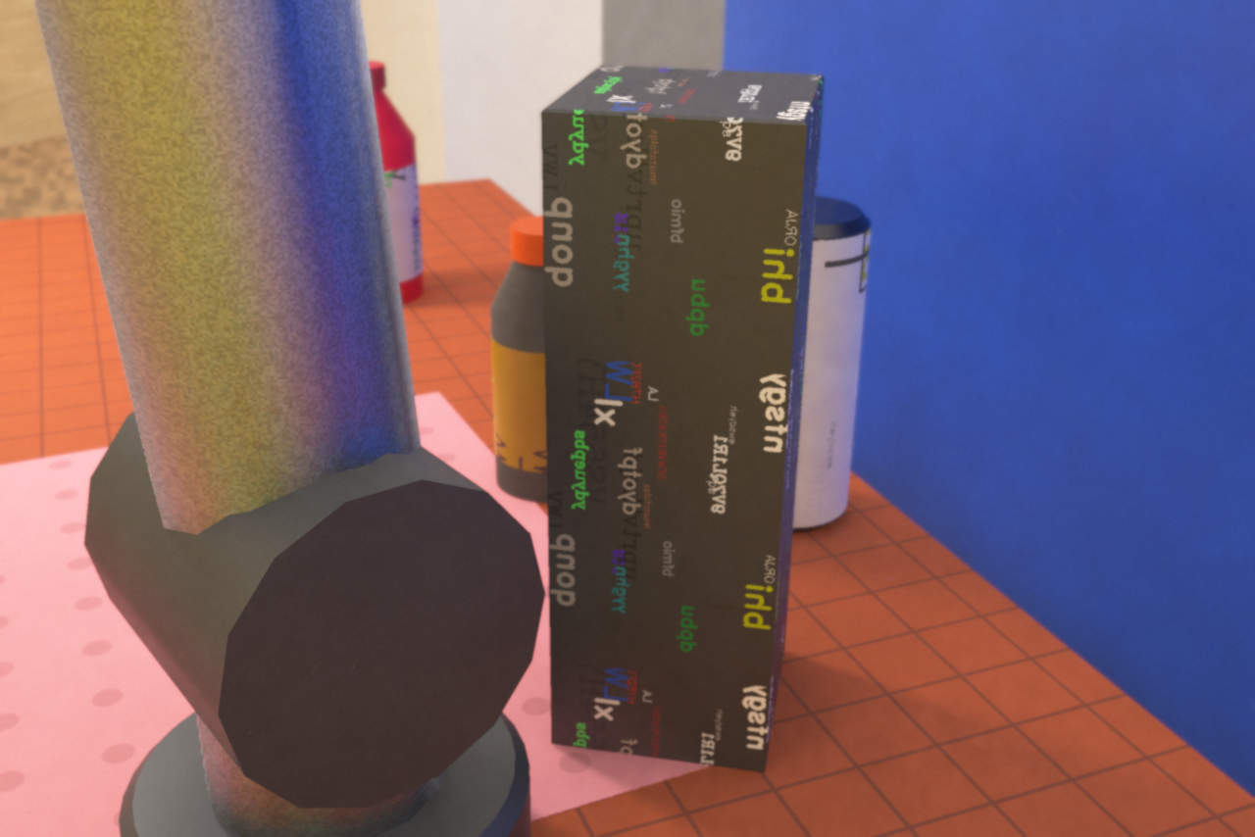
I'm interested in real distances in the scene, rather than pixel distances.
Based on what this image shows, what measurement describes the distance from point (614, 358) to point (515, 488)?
0.736ft

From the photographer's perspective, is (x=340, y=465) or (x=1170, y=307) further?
(x=1170, y=307)

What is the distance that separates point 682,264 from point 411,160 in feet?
1.560

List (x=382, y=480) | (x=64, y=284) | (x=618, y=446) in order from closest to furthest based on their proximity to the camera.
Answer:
(x=382, y=480) → (x=618, y=446) → (x=64, y=284)

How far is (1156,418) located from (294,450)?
1.876ft

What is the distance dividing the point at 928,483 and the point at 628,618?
1.930 feet

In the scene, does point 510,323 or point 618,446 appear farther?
point 510,323

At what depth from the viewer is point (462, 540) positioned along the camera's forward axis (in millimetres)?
311

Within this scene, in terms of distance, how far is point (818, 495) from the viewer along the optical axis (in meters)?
0.555

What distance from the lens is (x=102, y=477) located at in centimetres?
34.2

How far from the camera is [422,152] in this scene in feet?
4.869

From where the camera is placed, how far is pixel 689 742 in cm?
42.2

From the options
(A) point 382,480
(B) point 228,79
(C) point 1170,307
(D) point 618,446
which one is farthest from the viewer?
(C) point 1170,307

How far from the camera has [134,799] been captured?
35.6cm

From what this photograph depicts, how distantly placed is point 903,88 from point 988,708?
1.854ft

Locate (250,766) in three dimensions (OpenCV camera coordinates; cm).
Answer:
(-8.3, 7.7, 29.5)

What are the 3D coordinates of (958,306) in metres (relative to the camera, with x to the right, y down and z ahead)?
(0.220, -0.075, 0.891)

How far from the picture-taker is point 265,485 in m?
0.295

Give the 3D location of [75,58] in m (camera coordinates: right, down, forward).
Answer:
(-0.107, -0.069, 0.258)

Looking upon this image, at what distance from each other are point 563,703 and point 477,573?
12.2cm

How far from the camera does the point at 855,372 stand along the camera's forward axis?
0.546m

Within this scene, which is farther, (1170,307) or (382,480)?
(1170,307)

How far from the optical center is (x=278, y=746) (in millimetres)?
298
